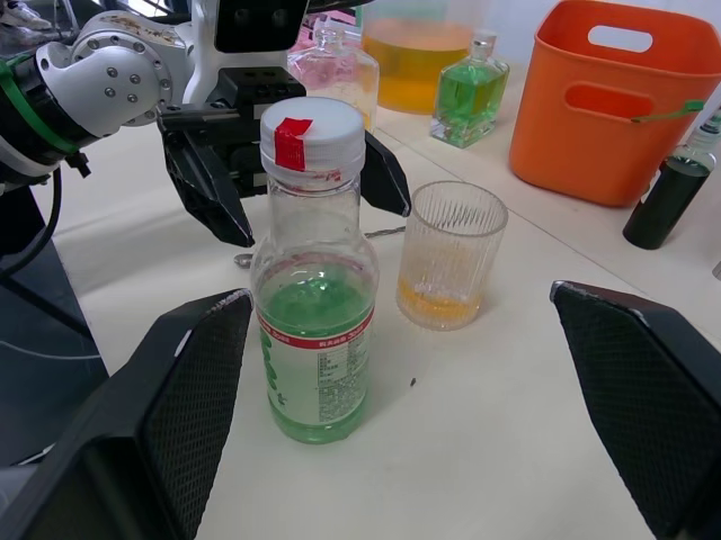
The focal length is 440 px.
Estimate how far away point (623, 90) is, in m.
0.406
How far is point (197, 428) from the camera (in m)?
0.072
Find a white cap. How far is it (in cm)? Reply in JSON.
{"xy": [331, 145], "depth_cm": 15.5}
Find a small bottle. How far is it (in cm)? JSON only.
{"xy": [471, 84], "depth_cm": 52.5}
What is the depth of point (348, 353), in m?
0.221
